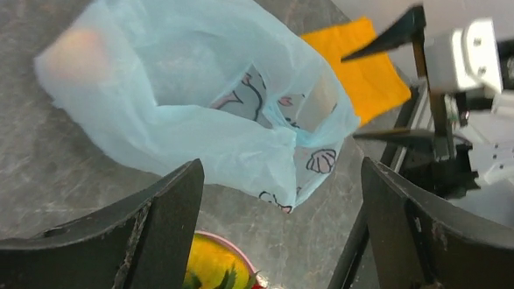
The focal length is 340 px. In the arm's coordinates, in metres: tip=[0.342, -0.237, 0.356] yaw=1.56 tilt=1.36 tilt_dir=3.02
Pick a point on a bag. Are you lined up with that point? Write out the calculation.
Bag: at (193, 79)
Spot straight below the gripper: (159, 248)
Gap right in the picture ≈ 0.008 m
Gap up in the picture ≈ 0.229 m
Picture right, in the arm's axes = (cos(yaw), sin(yaw)) = (cos(1.56), sin(1.56)) = (0.011, 1.000)
Picture up, in the arm's axes = (-sin(yaw), cos(yaw)) = (-1.000, 0.011)
Move = gap right × picture right + gap up × picture up = 0.008 × (0.011, 1.000) + 0.229 × (-1.000, 0.011) = (-0.229, 0.011) m
Target = tip + move = (0.342, -0.237) + (-0.229, 0.011) = (0.113, -0.226) m
Length of the move = √((-0.229)² + 0.011²) = 0.229 m
Lined up (within 0.02 m)? 0.229 ≥ 0.02, so no
